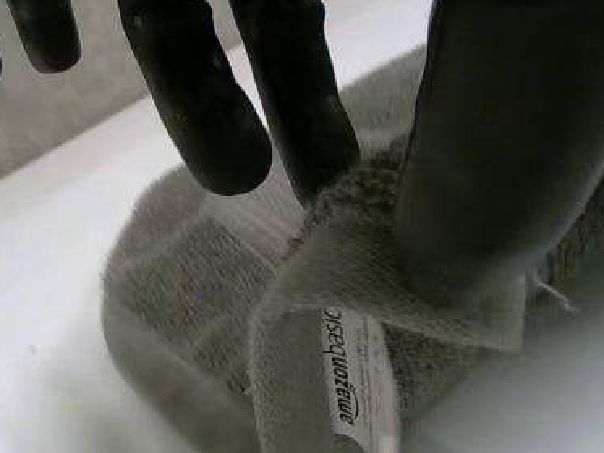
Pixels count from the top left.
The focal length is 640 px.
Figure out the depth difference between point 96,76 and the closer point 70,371 About 411 millimeters.
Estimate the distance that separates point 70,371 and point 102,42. About 501 millimeters.
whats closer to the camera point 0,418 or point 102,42 Point 0,418.
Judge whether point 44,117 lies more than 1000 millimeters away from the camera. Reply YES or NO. NO.
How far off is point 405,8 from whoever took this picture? About 653 millimeters.
